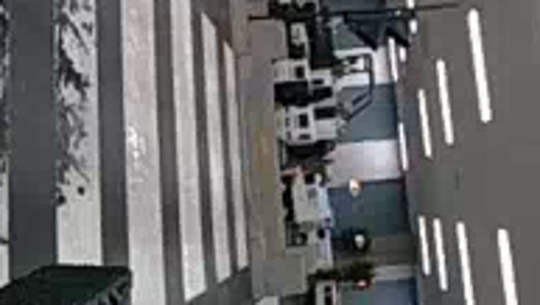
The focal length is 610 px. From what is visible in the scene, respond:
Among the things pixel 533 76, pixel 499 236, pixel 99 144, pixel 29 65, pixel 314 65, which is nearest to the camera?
pixel 29 65

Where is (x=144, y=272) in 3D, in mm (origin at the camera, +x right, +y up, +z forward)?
(-632, -612, 3316)

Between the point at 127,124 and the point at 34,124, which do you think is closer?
the point at 34,124

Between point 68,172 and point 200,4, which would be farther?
point 200,4

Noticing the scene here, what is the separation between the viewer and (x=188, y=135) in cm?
447.7

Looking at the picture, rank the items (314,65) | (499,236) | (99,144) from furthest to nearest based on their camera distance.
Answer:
(314,65), (499,236), (99,144)

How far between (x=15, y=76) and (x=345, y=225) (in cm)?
1282.9

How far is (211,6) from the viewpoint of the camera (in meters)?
5.580

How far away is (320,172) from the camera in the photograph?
9.714m

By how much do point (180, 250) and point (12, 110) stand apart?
2028 mm

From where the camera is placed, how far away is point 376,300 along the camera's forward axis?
1466.6 centimetres

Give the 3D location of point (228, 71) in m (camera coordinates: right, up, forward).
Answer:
(-0.405, 0.828, 6.204)

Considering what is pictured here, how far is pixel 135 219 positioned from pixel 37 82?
1.123 meters

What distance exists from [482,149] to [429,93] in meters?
3.073

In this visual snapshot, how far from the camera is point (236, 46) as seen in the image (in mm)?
6623

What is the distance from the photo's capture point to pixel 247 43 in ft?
22.441

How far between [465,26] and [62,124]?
5502mm

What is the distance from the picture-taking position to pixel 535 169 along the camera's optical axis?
16.269ft

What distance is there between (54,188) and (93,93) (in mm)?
566

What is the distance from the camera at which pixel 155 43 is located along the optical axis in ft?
12.483

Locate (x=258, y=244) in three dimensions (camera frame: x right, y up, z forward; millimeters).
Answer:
(-94, -986, 6769)

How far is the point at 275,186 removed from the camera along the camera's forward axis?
25.574 feet

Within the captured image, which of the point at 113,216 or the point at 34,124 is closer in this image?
the point at 34,124
